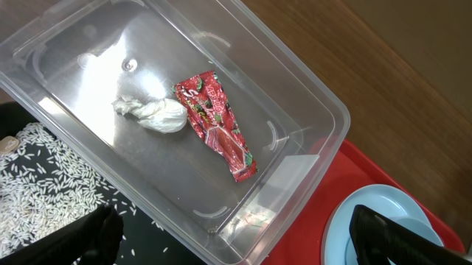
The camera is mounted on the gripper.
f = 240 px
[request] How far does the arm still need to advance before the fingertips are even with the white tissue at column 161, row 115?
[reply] The white tissue at column 161, row 115: 0.157 m.
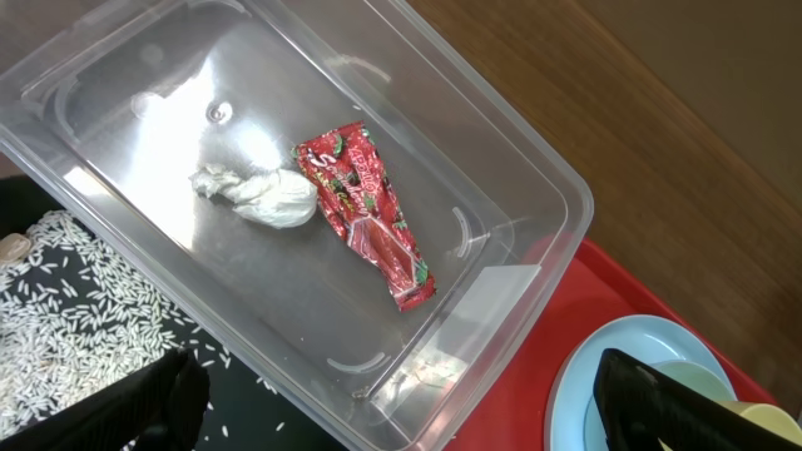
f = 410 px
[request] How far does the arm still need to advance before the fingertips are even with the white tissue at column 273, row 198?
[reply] The white tissue at column 273, row 198: 0.156 m.
